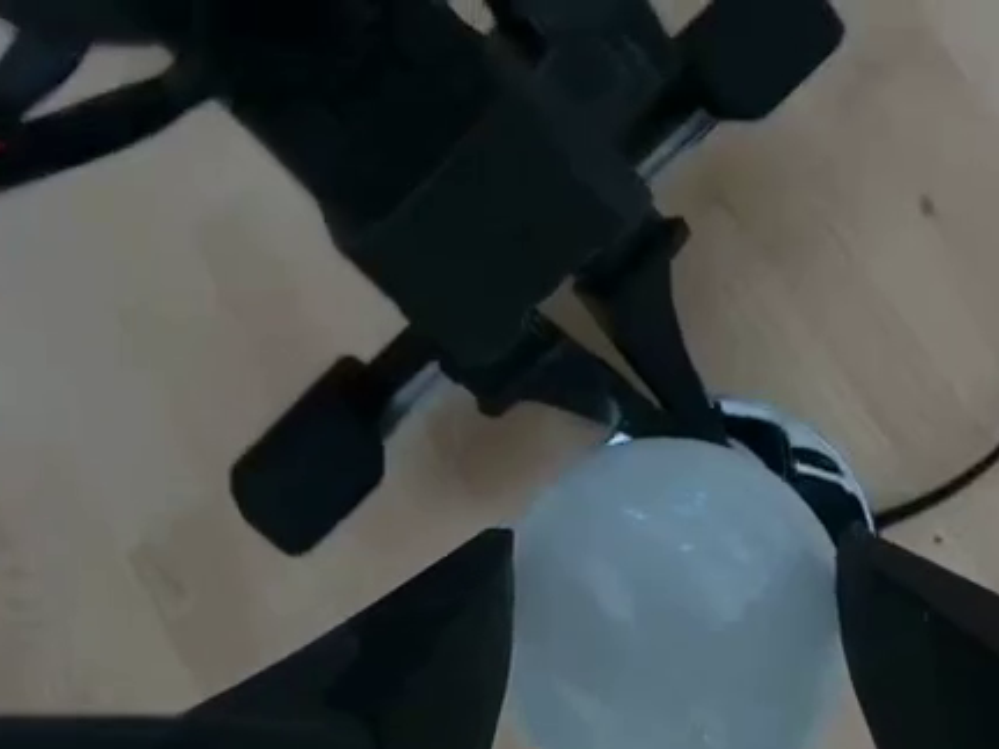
Prompt: How far apart are the jaw tips and the bulb seen at (x=666, y=615) in centimeters? Number only.
Response: 0.9

